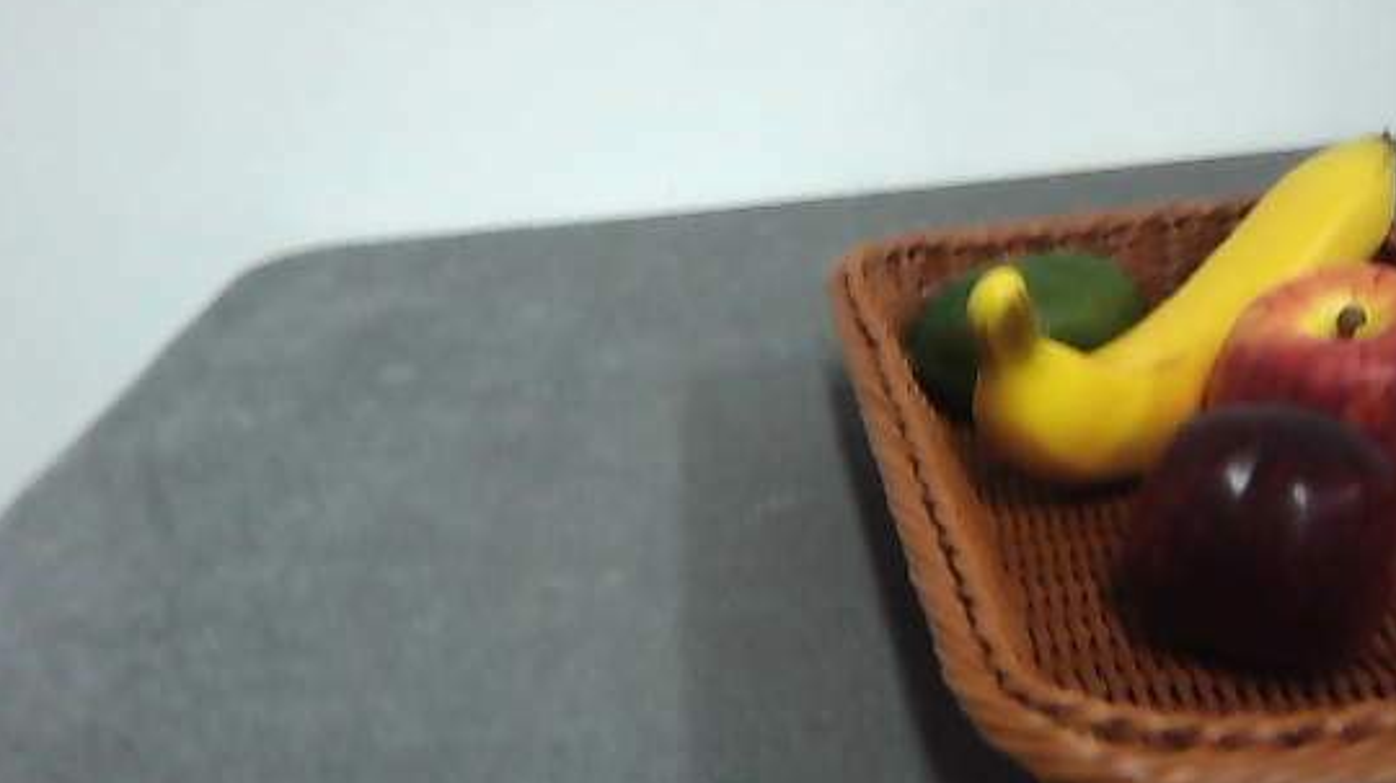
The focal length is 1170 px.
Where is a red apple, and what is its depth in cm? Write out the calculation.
Position in the image: (1273, 520)
Endpoints: (1233, 662), (1300, 410)
Span in pixels = √((1300 − 1233)² + (662 − 410)²) = 261 px
True span ≈ 6.1 cm
Distance from the camera = focal length × true span ÷ span in pixels = 1170 × 6.1 ÷ 261 = 27.3 cm
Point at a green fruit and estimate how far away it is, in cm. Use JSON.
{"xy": [1087, 301], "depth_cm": 39.2}
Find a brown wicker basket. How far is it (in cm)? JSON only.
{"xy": [1198, 771], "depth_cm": 20.5}
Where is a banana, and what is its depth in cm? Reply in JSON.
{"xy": [1081, 417], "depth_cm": 33.4}
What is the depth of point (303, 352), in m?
0.577
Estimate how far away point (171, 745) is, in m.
0.329
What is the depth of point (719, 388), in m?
0.491
